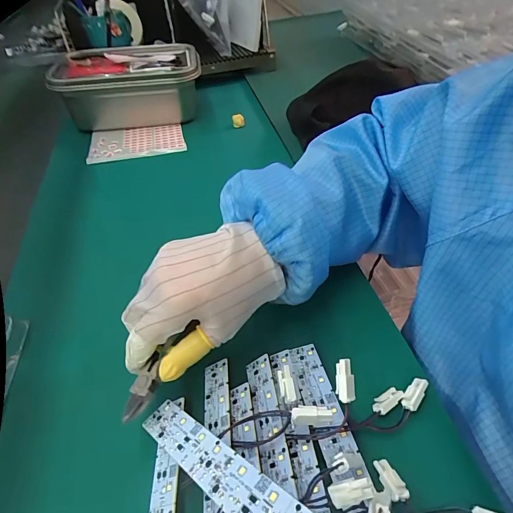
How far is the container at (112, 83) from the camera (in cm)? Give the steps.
Edges: (45, 83), (200, 72)
Actual size: about 27.5 cm
Size in pixels = sqrt((200 - 45)^2 + (83 - 72)^2) = 155 px
Focal length: about 340 px
Distance = focal length * actual size / size in pixels = 340 * 27.5 / 155 = 60.3 cm
